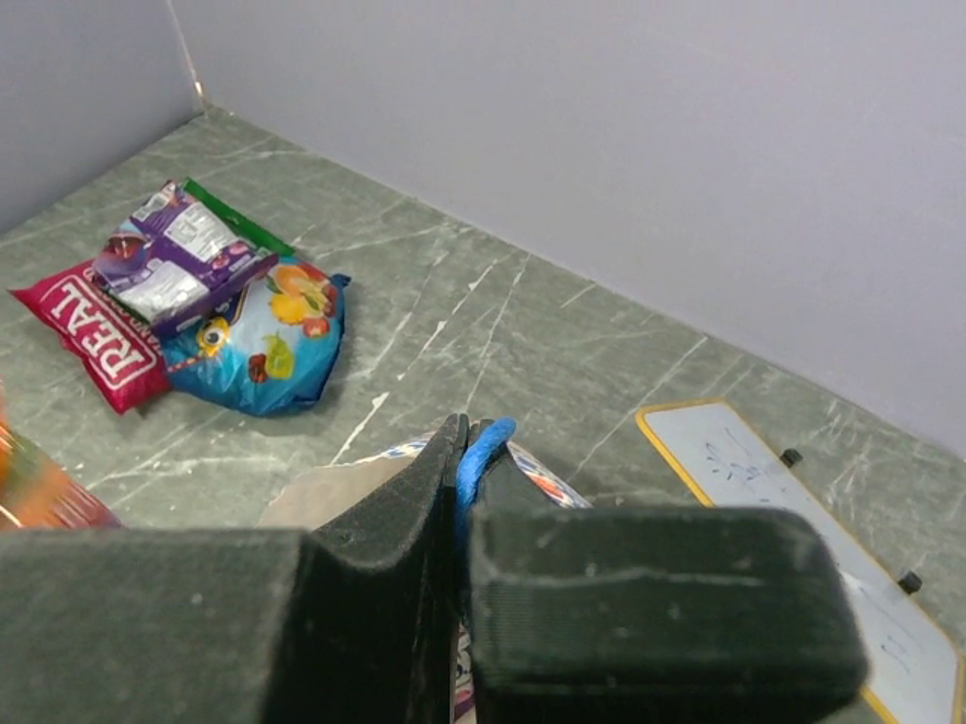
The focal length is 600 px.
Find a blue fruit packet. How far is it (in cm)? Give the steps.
Position in the image: (260, 358)
Opposite edges: (228, 406), (284, 257)
Apparent size = sqrt((284 - 228)^2 + (406 - 257)^2) = 159 px
True size: about 16.7 cm
Depth = focal length * true size / apparent size = 600 * 16.7 / 159 = 63.0 cm
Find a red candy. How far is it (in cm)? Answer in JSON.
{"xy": [118, 350], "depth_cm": 56.7}
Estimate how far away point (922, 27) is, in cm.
42.4
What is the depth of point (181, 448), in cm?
56.4
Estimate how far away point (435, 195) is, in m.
0.790
